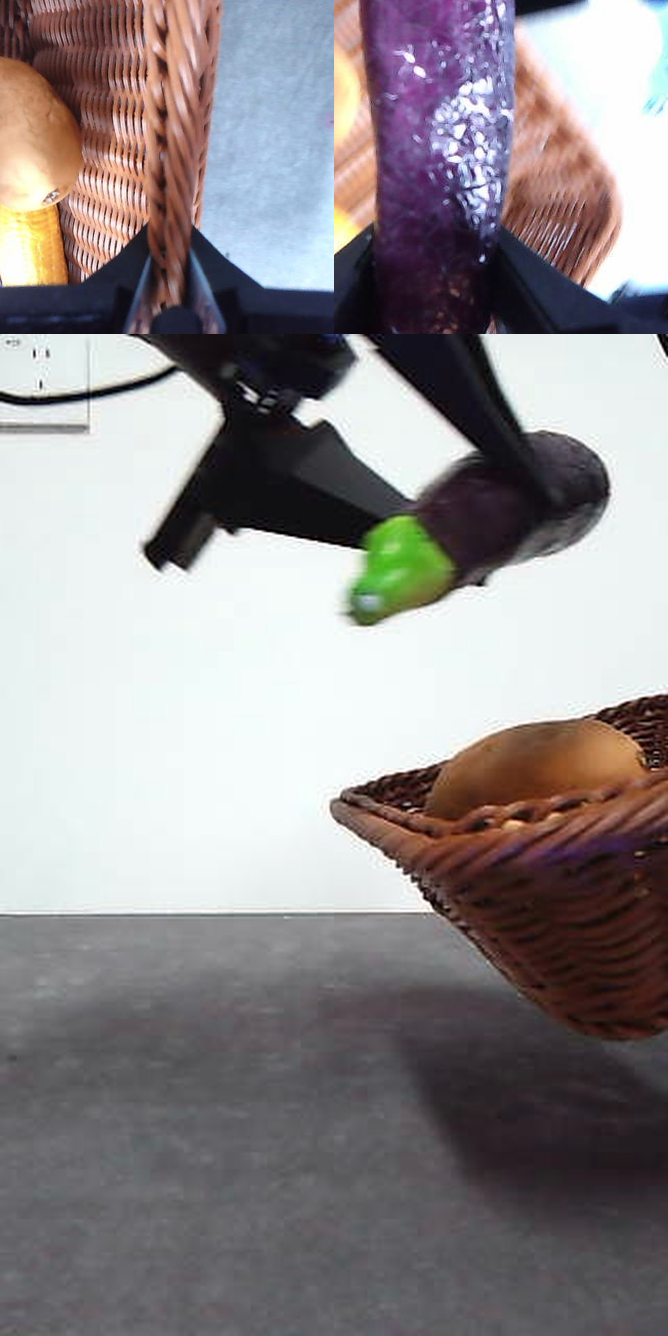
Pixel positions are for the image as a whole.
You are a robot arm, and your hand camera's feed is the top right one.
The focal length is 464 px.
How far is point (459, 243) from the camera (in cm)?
9.2
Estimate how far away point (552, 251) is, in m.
0.29
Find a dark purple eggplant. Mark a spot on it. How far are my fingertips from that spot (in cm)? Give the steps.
Where the fingertips would meet: at (432, 236), depth ≈ 13.3 cm
Dark purple eggplant: at (441, 91), depth ≈ 8.4 cm
Ahead = object depth − fingertip depth = 8.4 − 13.3 = -4.9 cm
Right of the fingertips ≈ 0.2 cm
Down from the fingertips ≈ -3.6 cm
Straight-line distance = √(ahead² + right² + down²) = √((-4.9)² + 0.2² + (-3.6)²) = 6.1 cm
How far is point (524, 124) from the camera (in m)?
0.29
